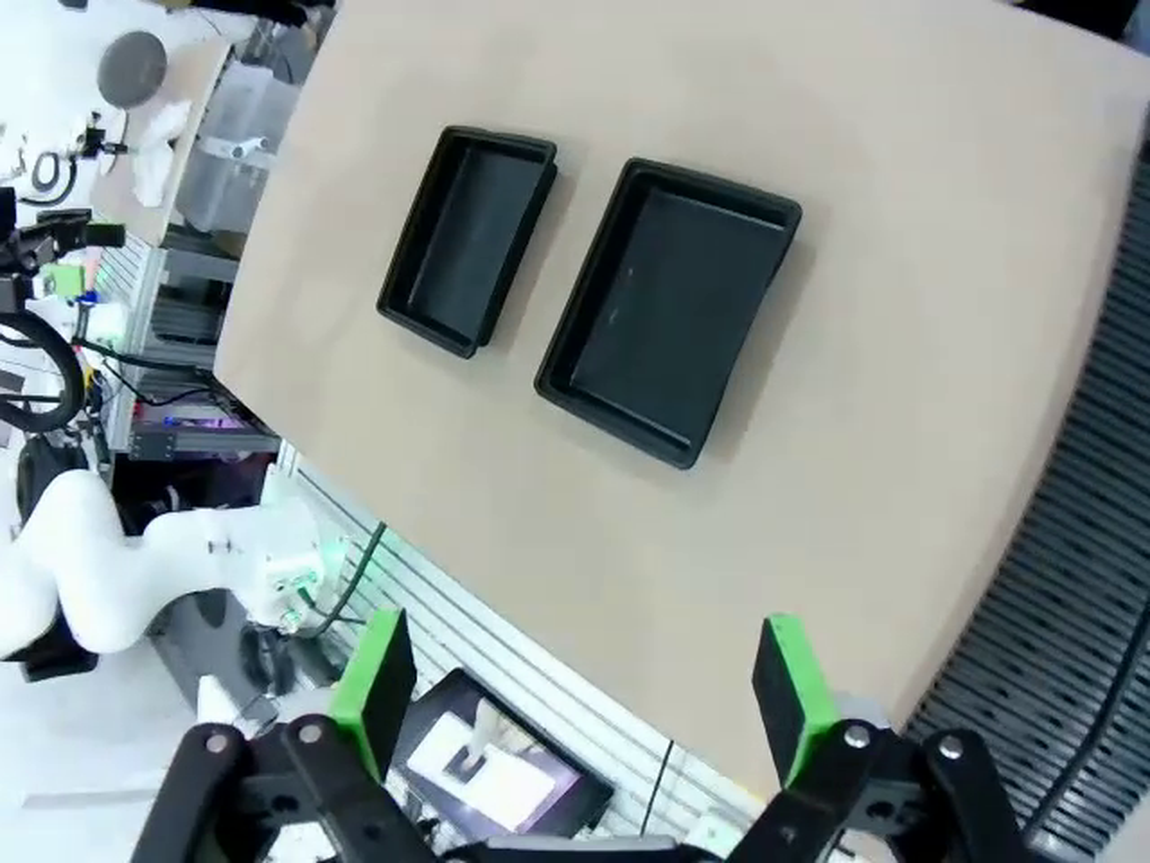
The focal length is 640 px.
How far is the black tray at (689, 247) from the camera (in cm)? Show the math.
Actual size ≈ 19.1 cm
Opposite edges: (609, 433), (719, 178)
Size in the image = √((719 − 609)² + (433 − 178)²) = 278 px
Depth = focal length × actual size ÷ size in the image = 640 × 19.1 ÷ 278 = 44.0 cm
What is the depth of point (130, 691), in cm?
255.8
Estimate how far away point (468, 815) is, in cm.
58.8
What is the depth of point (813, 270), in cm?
39.3
